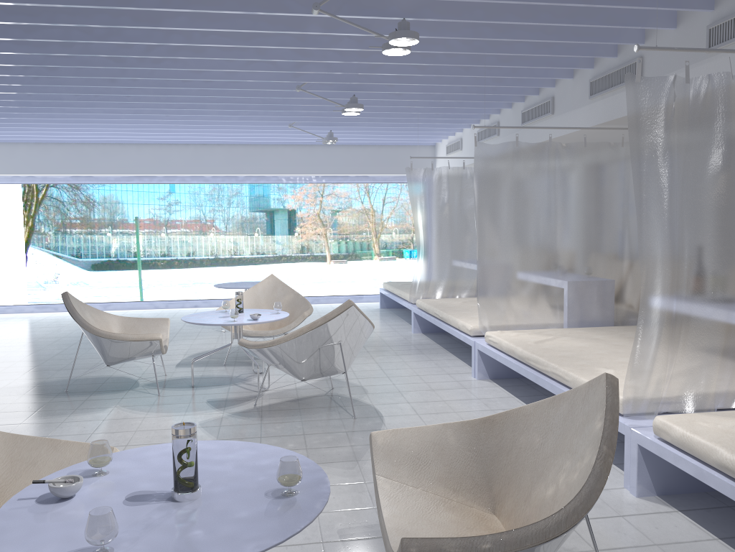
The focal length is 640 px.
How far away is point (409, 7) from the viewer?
3806mm

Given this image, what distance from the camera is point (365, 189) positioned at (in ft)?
38.2

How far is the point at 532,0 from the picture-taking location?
3.56 meters

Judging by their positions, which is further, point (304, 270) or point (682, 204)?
point (304, 270)

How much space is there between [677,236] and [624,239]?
2.44 metres

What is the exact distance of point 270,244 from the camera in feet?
37.6

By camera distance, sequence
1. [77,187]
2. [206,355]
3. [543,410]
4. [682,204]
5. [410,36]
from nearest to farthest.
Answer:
[543,410], [682,204], [410,36], [206,355], [77,187]

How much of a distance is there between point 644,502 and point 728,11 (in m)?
2.76

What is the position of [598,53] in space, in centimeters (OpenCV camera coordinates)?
(173, -166, 474)

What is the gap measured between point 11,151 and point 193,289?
3.61 meters

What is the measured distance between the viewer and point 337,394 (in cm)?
464

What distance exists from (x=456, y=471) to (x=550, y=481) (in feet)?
1.28

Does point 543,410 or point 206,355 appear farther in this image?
point 206,355

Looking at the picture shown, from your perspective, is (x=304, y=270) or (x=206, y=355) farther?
(x=304, y=270)

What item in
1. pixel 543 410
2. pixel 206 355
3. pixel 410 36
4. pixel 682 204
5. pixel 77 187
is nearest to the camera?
pixel 543 410

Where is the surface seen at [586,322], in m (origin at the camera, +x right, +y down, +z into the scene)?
(1.78, 0.38, 5.18)

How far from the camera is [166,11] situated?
12.9 ft

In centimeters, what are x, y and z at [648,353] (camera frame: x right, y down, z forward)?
(127, 35, 287)

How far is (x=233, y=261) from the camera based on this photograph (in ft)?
37.3

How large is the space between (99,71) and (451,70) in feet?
9.48

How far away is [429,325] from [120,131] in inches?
185

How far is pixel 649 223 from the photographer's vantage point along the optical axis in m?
2.84

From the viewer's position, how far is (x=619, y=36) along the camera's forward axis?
14.4 feet
